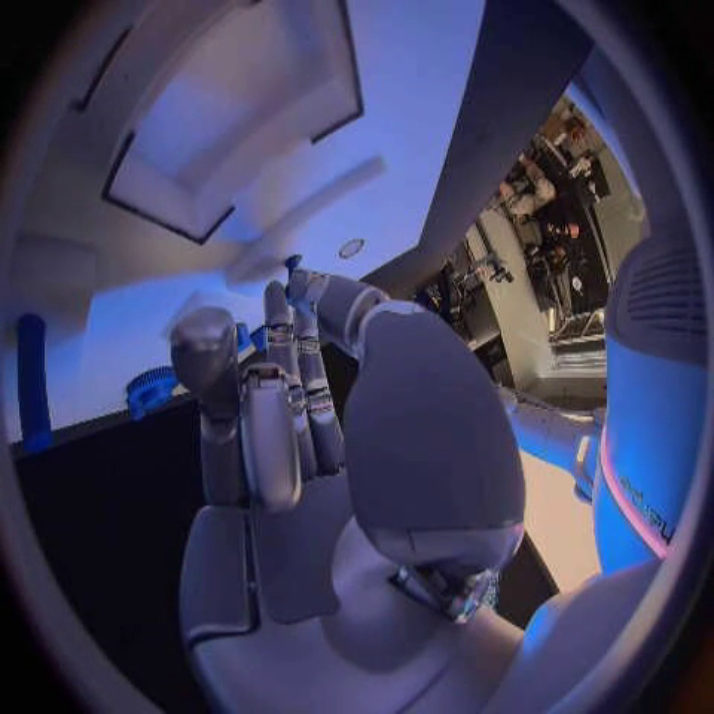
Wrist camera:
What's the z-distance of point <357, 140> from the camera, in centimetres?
7.3
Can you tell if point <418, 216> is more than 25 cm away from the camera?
no
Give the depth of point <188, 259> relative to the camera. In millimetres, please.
77
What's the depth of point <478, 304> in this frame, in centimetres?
131.2
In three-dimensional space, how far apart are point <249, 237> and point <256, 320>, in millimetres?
99
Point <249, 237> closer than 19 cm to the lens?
yes
